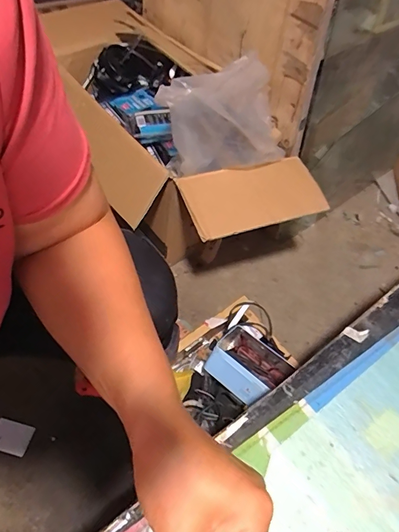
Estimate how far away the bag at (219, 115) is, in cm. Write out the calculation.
Opposite edges: (156, 102), (267, 69)
True size ~ 19.3 cm
Apparent size = sqrt((267 - 156)**2 + (102 - 69)**2) = 116 px
Focal length ~ 400 px
Depth = focal length * true size / apparent size = 400 * 19.3 / 116 = 66.6 cm
